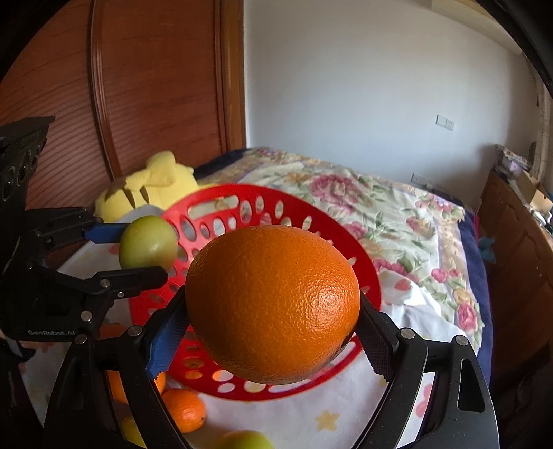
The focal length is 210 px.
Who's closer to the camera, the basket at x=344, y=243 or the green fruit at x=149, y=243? I'd say the green fruit.
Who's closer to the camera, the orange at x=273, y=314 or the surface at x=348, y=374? I'd say the orange at x=273, y=314.
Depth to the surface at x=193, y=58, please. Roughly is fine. The depth is 76 centimetres.
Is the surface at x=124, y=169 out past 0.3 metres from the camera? yes
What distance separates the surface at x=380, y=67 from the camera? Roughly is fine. Roughly 119 centimetres from the viewpoint.
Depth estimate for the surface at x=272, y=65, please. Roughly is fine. About 161 centimetres.
